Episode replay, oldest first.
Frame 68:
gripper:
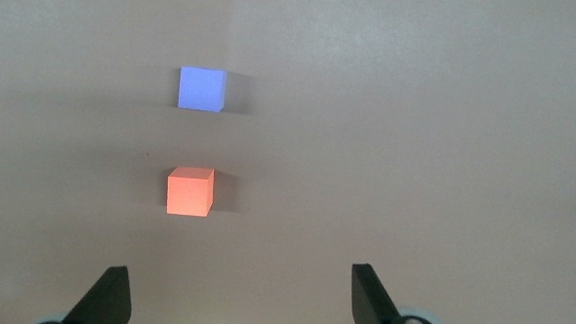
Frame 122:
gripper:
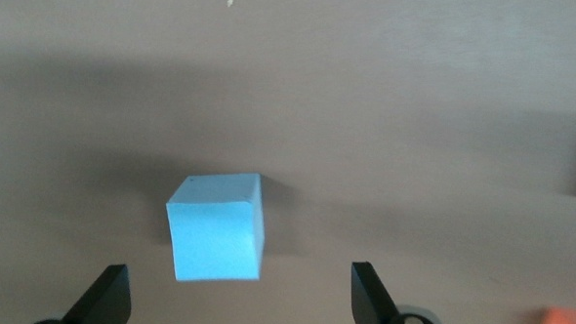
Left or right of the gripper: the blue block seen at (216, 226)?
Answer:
The lateral correction needed for the blue block seen at (216, 226) is to the left.
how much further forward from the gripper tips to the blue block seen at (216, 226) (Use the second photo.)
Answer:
Only counting the approach direction, the blue block seen at (216, 226) is forward of the fingertip plane by 3.1 inches.
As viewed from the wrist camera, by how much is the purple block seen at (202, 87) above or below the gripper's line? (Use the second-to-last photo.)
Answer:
The up/down move of the end effector in its own frame that lines it up with the purple block seen at (202, 87) is 3.2 inches up.
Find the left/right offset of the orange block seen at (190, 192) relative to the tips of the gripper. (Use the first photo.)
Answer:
The left-right offset of the orange block seen at (190, 192) with respect to the end effector is 3.9 inches to the left.
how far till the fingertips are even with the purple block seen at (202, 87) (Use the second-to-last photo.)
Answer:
The remaining forward travel before the fingers are even with the purple block seen at (202, 87) is 15.3 inches.
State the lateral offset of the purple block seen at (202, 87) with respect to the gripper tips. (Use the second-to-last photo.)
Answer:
With respect to the gripper tips, the lateral displacement of the purple block seen at (202, 87) is 3.0 inches to the left.
